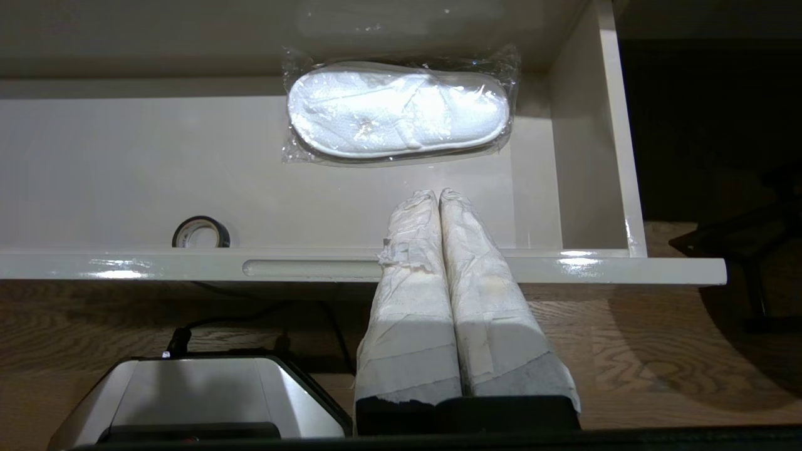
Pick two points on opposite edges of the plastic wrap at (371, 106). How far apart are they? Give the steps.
Real size: about 28.4 cm
Opposite edges: (288, 108), (514, 103)
Apparent size = sqrt((514 - 288)^2 + (108 - 103)^2) = 226 px
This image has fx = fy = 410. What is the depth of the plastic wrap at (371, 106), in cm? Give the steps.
Depth = focal length * real size / apparent size = 410 * 28.4 / 226 = 51.5 cm
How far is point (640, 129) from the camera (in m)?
0.955
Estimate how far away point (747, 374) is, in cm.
83.6
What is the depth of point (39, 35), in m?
0.473
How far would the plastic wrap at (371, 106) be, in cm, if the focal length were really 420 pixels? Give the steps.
Depth = focal length * real size / apparent size = 420 * 28.4 / 226 = 52.8 cm
